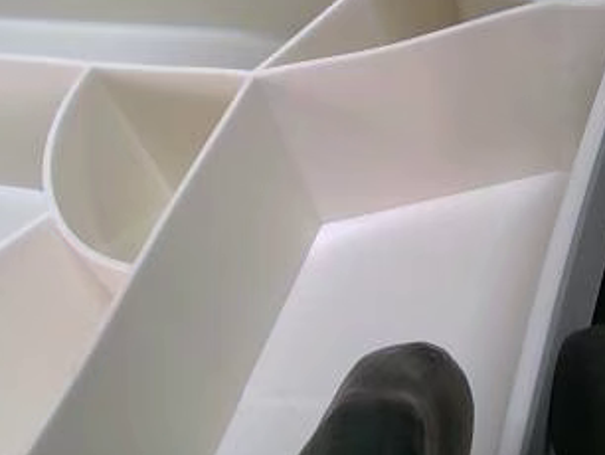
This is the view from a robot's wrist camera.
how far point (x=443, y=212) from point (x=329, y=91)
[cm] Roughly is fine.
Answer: About 3 centimeters
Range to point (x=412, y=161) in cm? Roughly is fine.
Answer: About 15 centimeters
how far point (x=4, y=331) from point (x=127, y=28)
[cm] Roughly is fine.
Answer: About 12 centimeters
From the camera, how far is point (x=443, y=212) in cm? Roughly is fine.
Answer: About 16 centimeters
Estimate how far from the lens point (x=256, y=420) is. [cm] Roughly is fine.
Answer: About 14 centimeters
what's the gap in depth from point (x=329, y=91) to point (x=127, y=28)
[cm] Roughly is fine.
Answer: About 10 centimeters
